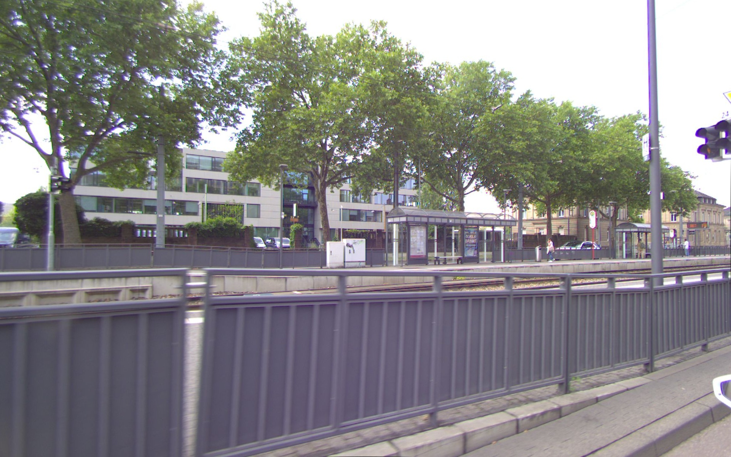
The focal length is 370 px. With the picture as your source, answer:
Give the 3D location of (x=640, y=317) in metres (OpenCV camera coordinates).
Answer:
(2.77, 0.85, 3.81)

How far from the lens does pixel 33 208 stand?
26538 millimetres

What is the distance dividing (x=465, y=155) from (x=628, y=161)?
15.8 meters

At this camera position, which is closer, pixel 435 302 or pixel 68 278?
pixel 435 302

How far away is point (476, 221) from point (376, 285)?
10.4 m

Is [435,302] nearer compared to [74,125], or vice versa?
[435,302]

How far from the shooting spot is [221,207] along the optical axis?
214ft

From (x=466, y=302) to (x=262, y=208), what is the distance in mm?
65530

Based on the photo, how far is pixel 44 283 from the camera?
31.7 ft

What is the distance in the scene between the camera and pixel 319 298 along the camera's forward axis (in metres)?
10.9

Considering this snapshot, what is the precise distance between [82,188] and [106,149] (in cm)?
3519

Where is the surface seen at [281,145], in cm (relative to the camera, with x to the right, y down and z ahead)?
(-529, -501, 2285)

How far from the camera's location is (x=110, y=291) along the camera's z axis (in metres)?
10.4

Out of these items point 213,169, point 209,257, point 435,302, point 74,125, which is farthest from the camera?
point 213,169

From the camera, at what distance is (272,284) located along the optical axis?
12628mm

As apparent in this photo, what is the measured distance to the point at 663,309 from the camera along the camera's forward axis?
4.09 meters

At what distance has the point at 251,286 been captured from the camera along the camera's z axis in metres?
12.3

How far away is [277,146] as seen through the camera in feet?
86.3

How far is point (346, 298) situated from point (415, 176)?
902 inches

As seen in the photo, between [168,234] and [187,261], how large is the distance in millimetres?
18638

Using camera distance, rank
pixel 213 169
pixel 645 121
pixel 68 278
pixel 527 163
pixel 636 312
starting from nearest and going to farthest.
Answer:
1. pixel 636 312
2. pixel 645 121
3. pixel 68 278
4. pixel 527 163
5. pixel 213 169

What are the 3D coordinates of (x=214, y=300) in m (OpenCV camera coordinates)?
(-4.44, 1.92, 10.80)

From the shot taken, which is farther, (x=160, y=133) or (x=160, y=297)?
(x=160, y=133)
